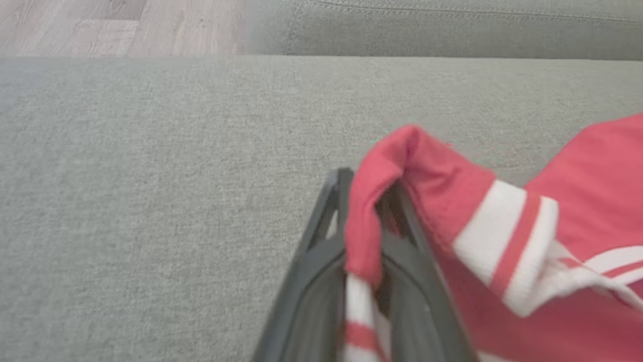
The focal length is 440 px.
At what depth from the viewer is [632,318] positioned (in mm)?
125

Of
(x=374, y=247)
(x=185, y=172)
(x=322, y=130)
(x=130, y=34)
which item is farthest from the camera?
(x=130, y=34)

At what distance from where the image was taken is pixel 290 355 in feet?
0.204

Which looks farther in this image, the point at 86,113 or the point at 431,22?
the point at 431,22

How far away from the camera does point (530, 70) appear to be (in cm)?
32.3

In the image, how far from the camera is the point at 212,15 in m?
1.108

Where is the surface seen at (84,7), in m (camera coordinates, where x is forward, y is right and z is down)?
(1.085, -0.580, -0.425)

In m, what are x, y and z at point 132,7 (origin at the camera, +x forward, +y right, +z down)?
(1.102, -0.471, -0.434)

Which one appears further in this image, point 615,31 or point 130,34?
point 130,34

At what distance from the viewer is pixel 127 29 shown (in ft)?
3.362

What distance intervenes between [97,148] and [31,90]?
76 millimetres

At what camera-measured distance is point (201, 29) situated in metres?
1.056

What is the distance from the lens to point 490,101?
271mm

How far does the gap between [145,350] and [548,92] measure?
277 millimetres

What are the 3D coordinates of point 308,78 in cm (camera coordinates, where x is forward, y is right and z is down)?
(28.1, -0.8, -6.6)

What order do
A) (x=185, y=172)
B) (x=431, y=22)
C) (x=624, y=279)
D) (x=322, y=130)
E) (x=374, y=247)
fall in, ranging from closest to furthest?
(x=374, y=247), (x=624, y=279), (x=185, y=172), (x=322, y=130), (x=431, y=22)

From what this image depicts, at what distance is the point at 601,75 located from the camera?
0.323 meters

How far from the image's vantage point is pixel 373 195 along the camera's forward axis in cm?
8.7

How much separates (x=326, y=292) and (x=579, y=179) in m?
0.156

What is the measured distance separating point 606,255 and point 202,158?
0.177 meters

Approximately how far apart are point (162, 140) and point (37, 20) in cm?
104.2

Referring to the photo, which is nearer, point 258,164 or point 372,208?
point 372,208

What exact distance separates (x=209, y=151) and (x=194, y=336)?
93 mm
